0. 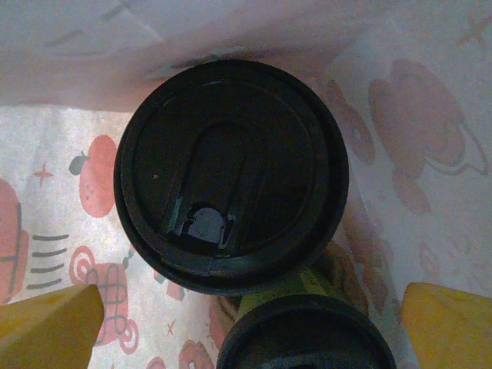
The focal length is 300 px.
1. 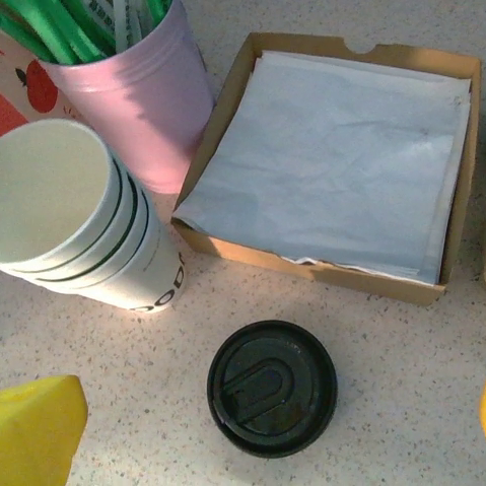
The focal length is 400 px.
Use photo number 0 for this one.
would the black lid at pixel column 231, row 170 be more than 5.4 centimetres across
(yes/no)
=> yes
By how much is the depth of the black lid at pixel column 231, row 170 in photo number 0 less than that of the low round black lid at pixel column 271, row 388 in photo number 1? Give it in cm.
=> 16.1 centimetres
